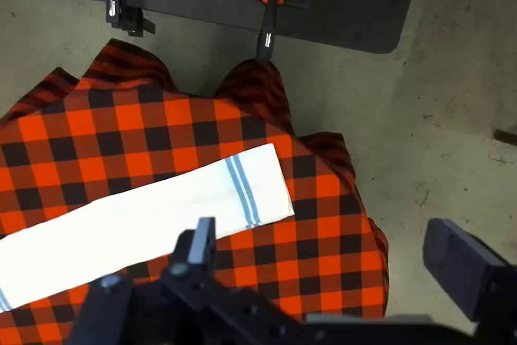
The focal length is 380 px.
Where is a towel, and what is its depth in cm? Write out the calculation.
Pixel: (122, 231)
Edges: (96, 199), (120, 269)
Span in pixels = √((120 − 96)² + (269 − 199)²) = 74 px
True span ≈ 14.0 cm
Distance = focal length × true span / span in pixels = 380 × 14.0 / 74 = 71.9 cm
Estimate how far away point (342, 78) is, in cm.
128.7
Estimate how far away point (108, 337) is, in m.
0.087
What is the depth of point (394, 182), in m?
1.395
